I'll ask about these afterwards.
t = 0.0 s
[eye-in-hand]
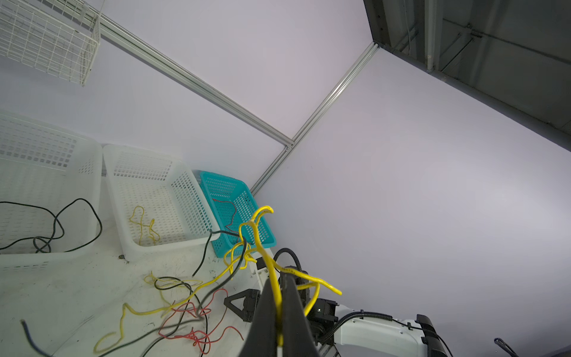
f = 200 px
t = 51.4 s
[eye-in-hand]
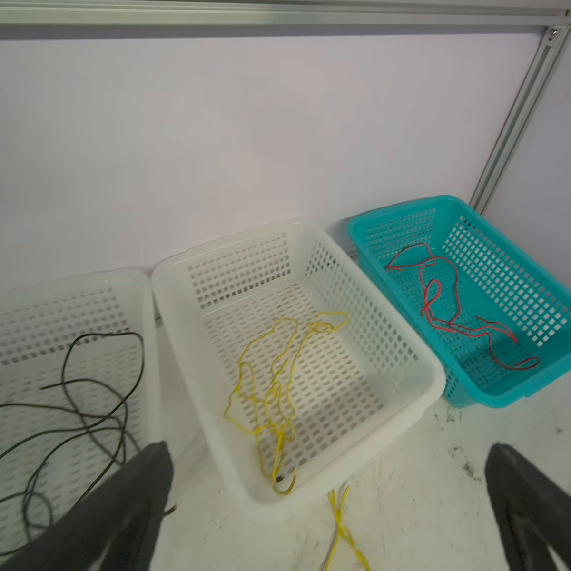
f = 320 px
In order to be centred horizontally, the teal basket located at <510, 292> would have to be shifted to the left.
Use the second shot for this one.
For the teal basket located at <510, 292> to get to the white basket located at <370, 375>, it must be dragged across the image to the left.
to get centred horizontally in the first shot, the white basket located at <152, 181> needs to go right.
